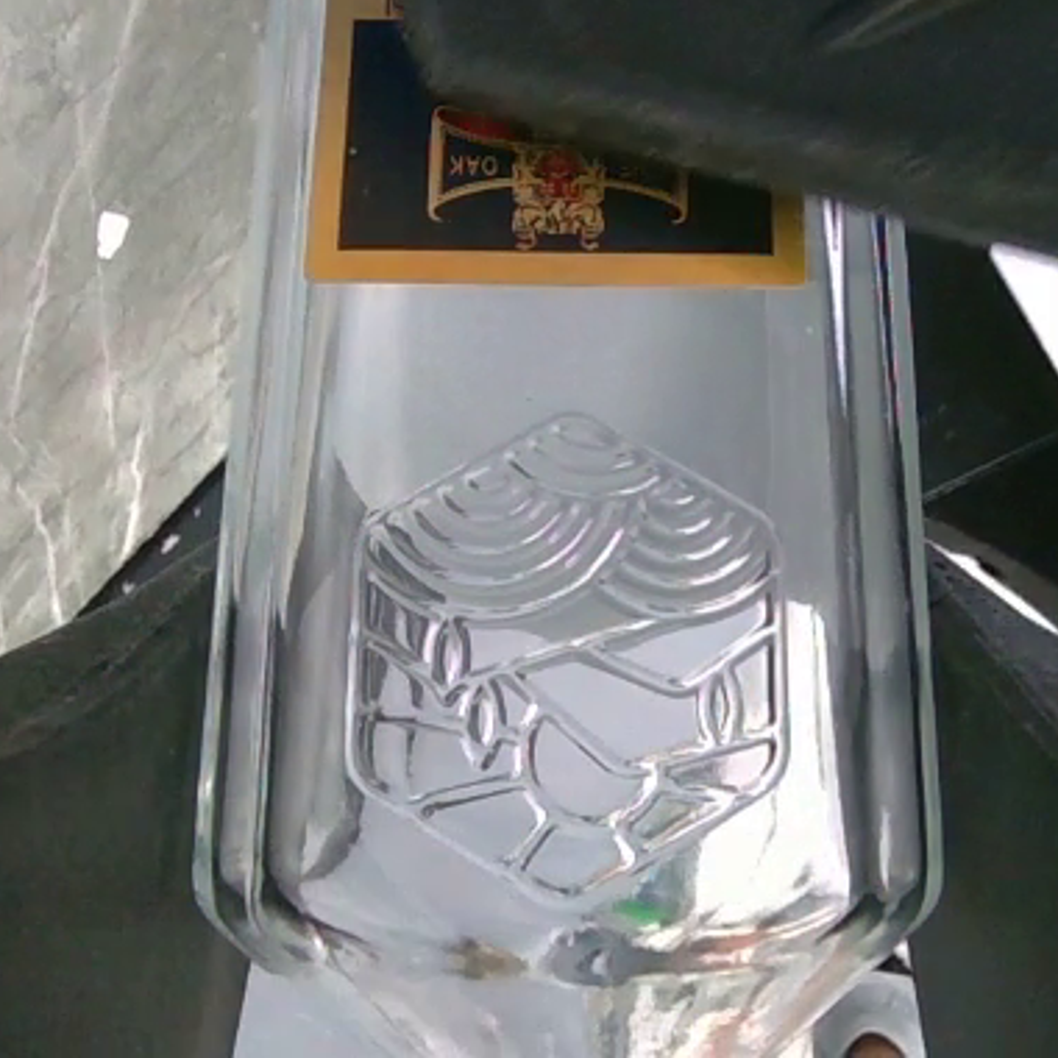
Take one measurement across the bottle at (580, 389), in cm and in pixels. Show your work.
Actual span ≈ 6.2 cm
Endpoints: (238, 389), (909, 389)
Span in pixels = 909 - 238 = 671 px
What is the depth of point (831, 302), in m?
0.11
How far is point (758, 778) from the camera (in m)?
0.10
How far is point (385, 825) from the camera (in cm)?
9.8
